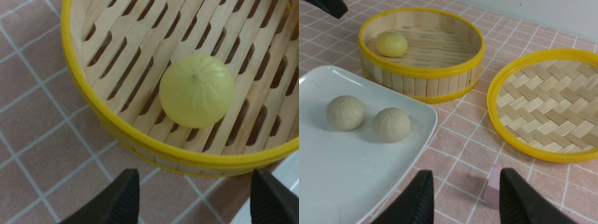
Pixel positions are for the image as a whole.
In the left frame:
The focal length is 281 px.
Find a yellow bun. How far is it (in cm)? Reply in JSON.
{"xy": [197, 90], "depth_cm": 18.9}
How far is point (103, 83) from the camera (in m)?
0.217
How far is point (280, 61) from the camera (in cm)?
24.5
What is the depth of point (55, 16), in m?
0.265
